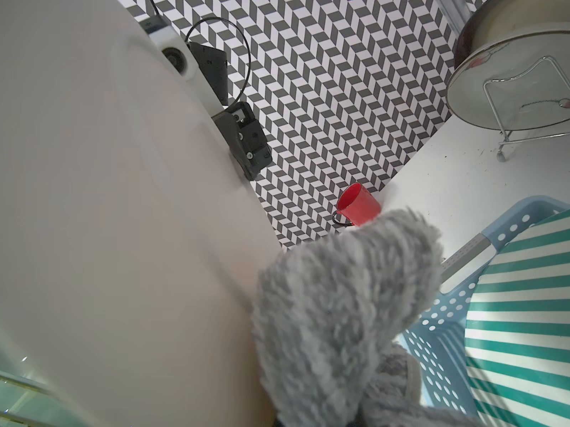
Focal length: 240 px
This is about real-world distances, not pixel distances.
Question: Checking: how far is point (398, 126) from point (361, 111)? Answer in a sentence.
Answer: The real-world distance between point (398, 126) and point (361, 111) is approximately 120 millimeters.

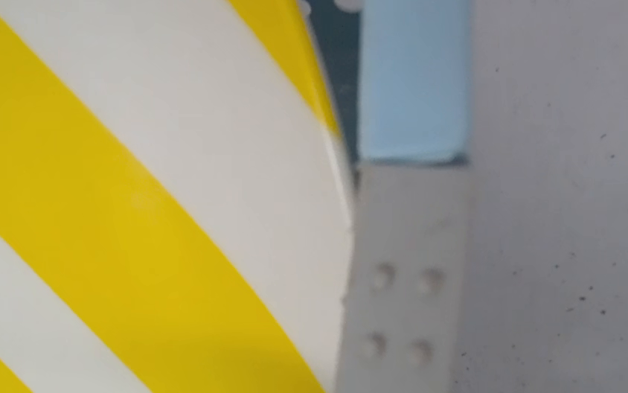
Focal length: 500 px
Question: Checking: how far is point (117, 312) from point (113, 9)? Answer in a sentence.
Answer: The real-world distance between point (117, 312) and point (113, 9) is approximately 51 millimeters.

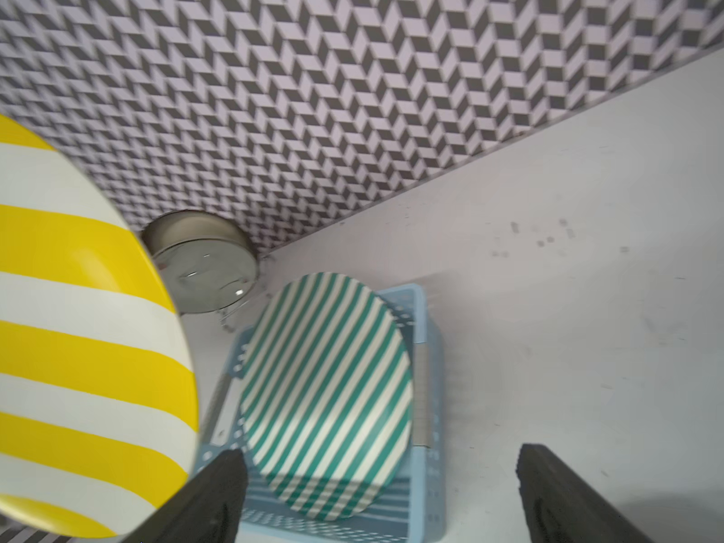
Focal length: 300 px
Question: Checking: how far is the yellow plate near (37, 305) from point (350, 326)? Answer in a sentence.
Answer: The real-world distance between the yellow plate near (37, 305) and point (350, 326) is approximately 246 millimeters.

